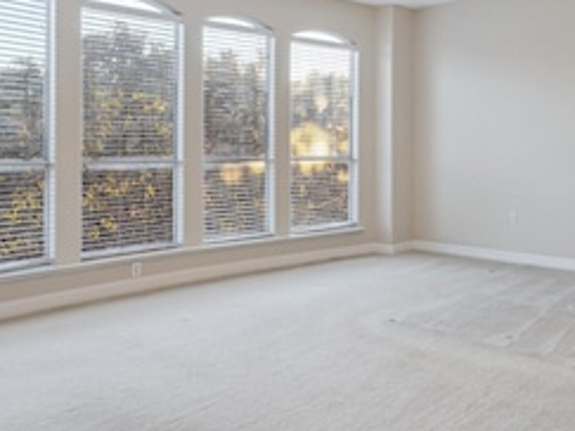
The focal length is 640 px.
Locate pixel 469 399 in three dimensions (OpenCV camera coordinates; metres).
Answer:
(0.89, 0.88, 3.05)

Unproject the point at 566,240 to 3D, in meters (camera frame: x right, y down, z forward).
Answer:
(2.76, 0.24, 6.06)

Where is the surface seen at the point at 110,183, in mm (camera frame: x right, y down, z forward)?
(-1405, -270, 5341)

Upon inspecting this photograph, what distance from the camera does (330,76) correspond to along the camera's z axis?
6.96 metres

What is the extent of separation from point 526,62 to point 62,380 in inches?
202

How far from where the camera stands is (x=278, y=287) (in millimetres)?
5561

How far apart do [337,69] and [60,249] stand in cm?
355

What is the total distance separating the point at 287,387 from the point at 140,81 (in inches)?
126

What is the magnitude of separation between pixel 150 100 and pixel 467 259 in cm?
365

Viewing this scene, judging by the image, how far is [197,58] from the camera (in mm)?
5763

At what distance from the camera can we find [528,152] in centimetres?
630

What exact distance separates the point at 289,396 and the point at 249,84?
3.79 metres

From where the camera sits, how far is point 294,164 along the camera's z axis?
21.8ft

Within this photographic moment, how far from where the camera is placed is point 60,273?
5029 mm

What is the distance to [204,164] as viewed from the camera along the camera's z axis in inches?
232

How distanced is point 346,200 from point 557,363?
396 centimetres

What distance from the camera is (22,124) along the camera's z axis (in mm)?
4821

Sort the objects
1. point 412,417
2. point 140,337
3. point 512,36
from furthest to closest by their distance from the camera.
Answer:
point 512,36 > point 140,337 > point 412,417

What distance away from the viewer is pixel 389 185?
7.22 m

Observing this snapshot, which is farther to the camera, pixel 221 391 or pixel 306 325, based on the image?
pixel 306 325

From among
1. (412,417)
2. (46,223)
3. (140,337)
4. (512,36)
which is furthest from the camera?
(512,36)

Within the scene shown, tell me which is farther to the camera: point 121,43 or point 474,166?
point 474,166

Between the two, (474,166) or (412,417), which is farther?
(474,166)
